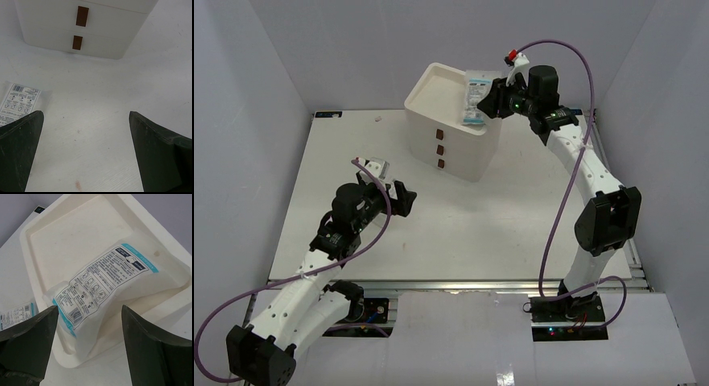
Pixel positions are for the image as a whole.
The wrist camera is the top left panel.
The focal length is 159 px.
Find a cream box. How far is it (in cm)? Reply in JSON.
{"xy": [86, 35], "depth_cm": 35.8}
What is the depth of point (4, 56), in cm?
37.4
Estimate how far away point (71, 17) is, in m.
0.316
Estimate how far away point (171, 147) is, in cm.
7.1
